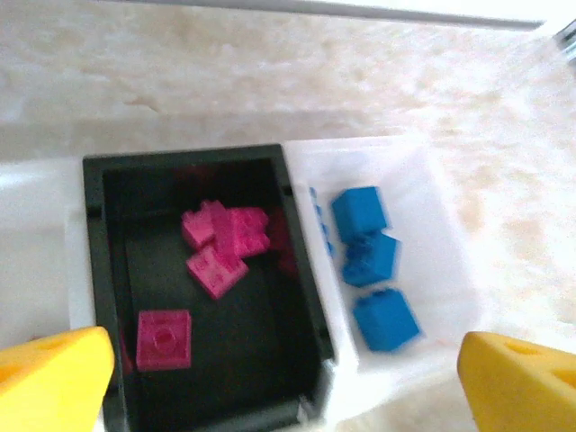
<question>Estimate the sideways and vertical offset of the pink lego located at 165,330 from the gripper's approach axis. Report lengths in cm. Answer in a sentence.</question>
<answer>Aligning the claw with the pink lego located at 165,330 in the end effector's frame takes 7.8 centimeters to the left and 9.4 centimeters down.</answer>
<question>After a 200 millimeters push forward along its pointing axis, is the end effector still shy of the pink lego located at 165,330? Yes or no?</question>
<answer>no</answer>
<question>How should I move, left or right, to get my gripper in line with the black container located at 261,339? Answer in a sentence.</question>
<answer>For alignment with the black container located at 261,339, the direction of travel is left.</answer>
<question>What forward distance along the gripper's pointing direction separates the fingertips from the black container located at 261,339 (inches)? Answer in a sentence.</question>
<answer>Measured along the approach axis, the fingertips are short of the black container located at 261,339 by 5.1 inches.</answer>
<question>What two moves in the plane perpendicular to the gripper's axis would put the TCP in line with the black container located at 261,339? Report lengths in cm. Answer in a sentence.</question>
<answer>Aligning the claw with the black container located at 261,339 in the end effector's frame takes 1.7 centimeters to the left and 12.6 centimeters down.</answer>
